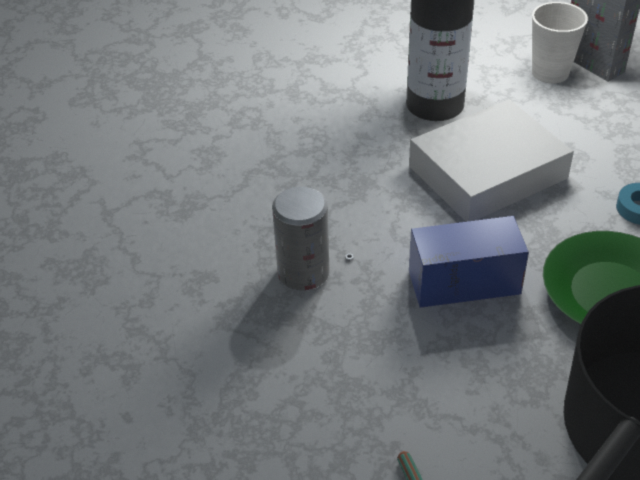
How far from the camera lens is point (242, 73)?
156.5 cm

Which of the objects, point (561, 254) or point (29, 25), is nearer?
point (561, 254)

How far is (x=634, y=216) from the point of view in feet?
4.251

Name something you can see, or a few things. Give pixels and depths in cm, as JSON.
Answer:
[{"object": "cup", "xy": [555, 44], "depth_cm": 146.6}, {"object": "can", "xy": [301, 238], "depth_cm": 116.3}]

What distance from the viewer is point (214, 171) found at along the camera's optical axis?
1.399 meters

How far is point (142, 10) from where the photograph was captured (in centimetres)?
170.4

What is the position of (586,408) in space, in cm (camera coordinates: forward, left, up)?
(100.5, -27.1, -17.1)

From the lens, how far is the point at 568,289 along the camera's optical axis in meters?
1.215

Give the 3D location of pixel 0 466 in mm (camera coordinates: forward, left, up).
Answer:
(1063, 344, -244)

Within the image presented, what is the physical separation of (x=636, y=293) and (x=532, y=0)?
2.550 ft

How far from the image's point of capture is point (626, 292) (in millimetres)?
1070

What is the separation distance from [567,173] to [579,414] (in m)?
0.436

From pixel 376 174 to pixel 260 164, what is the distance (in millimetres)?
166

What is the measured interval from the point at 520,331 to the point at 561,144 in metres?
0.305

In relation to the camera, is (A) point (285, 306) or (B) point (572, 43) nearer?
(A) point (285, 306)

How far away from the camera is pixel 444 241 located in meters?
1.182

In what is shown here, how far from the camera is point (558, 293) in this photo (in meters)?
1.199
